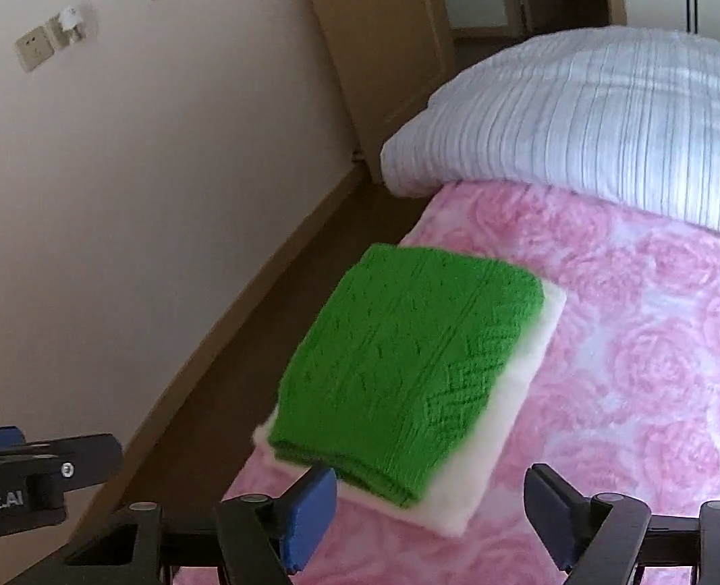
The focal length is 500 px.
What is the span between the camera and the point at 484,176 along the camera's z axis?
828 mm

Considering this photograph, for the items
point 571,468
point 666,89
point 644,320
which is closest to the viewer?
point 571,468

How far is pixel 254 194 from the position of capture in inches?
67.48

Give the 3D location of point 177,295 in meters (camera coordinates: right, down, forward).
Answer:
(-0.574, -0.002, 1.507)

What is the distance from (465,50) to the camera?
9.926 feet

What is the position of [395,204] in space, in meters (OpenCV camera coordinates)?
(0.135, -0.353, 1.985)

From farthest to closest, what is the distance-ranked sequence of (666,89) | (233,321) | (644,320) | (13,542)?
(233,321) > (13,542) > (666,89) > (644,320)

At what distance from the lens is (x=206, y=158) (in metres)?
1.506

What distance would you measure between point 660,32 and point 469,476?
105.0cm

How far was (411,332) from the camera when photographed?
513 mm

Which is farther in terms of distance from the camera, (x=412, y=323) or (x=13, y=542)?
(x=13, y=542)

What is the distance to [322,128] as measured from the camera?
76.43 inches

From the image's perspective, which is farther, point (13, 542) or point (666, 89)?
point (13, 542)

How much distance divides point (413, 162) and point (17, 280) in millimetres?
987

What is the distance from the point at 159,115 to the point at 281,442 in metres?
1.186

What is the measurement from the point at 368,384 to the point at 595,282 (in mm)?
371

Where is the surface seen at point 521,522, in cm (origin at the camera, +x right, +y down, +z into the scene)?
(15.7, 22.7, 44.2)

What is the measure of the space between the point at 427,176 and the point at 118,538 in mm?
877

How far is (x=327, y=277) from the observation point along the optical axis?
70.43 inches

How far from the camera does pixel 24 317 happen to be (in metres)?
1.079

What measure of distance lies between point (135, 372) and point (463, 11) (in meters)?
3.166

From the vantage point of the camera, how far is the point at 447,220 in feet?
2.652

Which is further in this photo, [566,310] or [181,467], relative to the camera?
[181,467]
